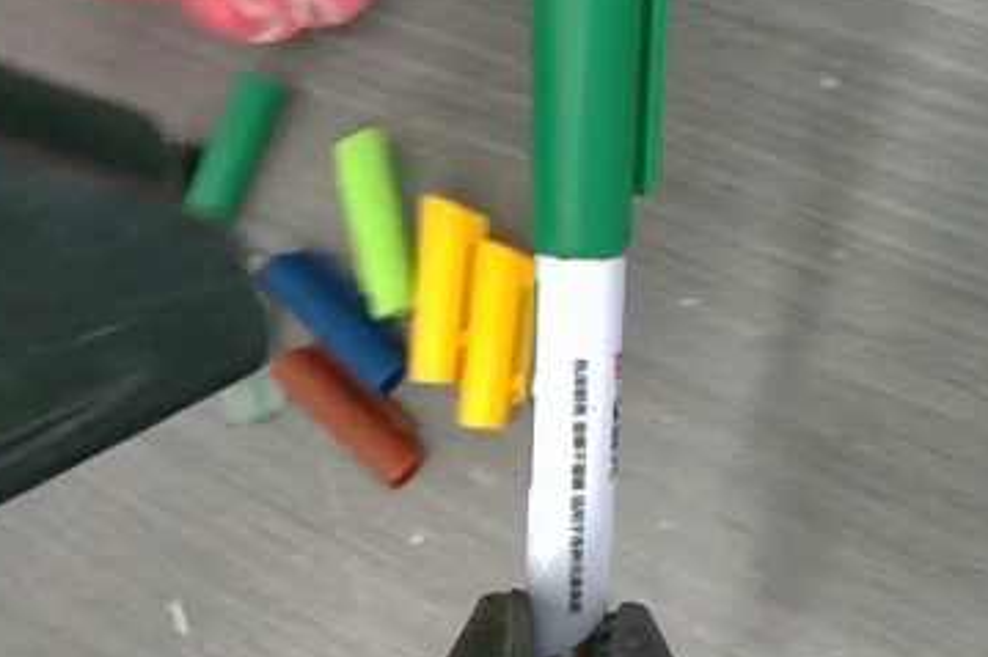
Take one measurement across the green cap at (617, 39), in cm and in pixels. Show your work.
Actual size ≈ 1.3 cm
Endpoints: (532, 39), (664, 39)
Size in the image = 664 - 532 = 132 px
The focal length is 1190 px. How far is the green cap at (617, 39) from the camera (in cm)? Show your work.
Depth = focal length × actual size / size in the image = 1190 × 1.3 / 132 = 11.7 cm
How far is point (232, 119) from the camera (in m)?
0.279
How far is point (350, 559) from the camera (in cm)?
29.1
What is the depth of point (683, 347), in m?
0.259
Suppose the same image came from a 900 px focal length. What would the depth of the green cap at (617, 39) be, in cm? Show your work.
Depth = focal length × actual size / size in the image = 900 × 1.3 / 132 = 8.9 cm
